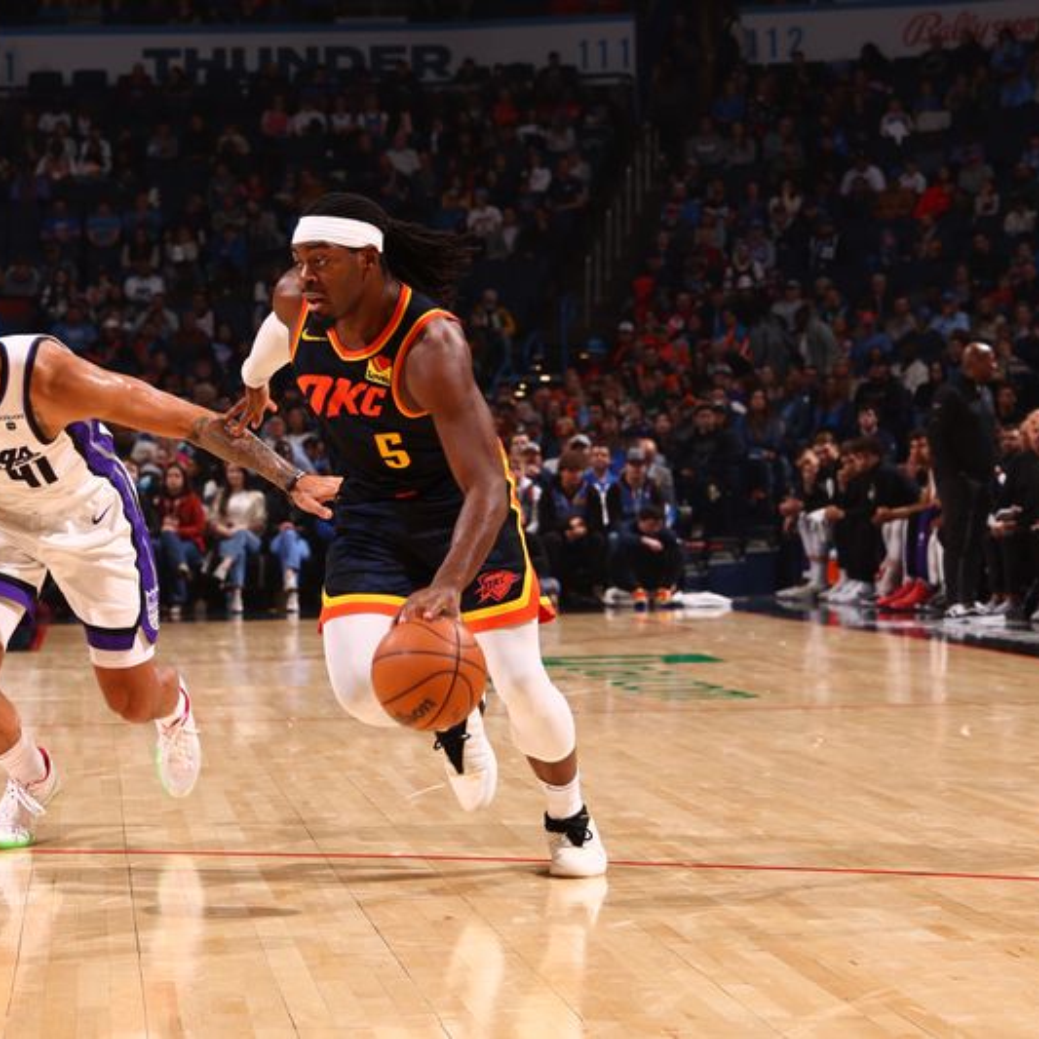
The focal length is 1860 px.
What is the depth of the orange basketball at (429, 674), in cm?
454.7
